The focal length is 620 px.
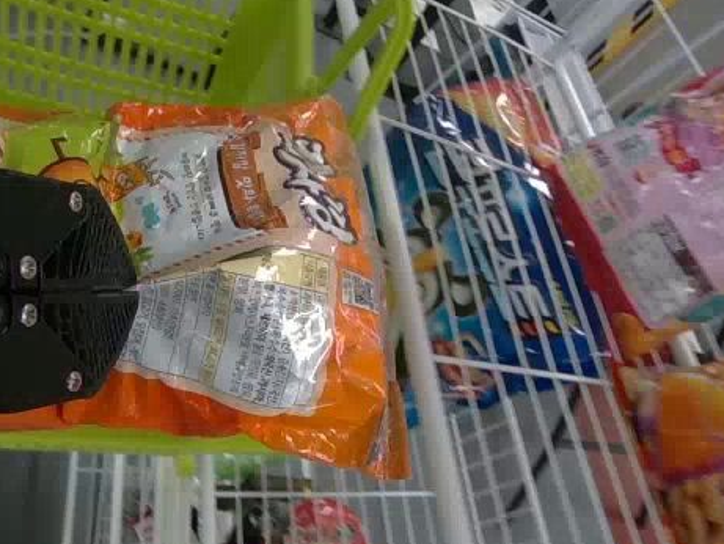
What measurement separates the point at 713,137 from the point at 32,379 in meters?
0.384

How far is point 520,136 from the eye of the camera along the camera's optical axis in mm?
521

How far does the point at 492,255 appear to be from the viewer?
0.474m

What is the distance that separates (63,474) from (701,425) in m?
1.058

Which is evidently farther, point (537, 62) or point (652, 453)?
point (537, 62)

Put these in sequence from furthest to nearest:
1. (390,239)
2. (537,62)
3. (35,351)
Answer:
(537,62) > (390,239) > (35,351)

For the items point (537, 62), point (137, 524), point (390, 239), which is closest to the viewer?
point (390, 239)

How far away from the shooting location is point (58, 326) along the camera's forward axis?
0.141 metres

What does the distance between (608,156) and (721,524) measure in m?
0.224

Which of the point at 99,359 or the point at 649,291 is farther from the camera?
the point at 649,291

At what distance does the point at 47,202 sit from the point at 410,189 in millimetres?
410

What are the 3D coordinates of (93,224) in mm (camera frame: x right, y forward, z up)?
(-69, 157, 12)

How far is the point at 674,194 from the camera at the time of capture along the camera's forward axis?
1.230 ft

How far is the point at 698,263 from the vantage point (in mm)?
363

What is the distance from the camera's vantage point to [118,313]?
0.164m

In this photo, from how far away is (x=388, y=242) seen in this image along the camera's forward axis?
0.331 meters

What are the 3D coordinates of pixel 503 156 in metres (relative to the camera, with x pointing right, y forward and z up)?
(0.114, 0.507, 0.094)

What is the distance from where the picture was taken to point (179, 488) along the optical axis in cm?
76.2

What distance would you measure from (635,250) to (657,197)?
0.035 meters

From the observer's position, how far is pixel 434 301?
0.489 metres

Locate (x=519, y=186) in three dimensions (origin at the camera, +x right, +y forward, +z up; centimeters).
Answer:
(12.4, 49.7, 6.8)

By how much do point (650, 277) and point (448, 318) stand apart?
15.3cm

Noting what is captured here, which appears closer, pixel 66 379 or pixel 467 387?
pixel 66 379
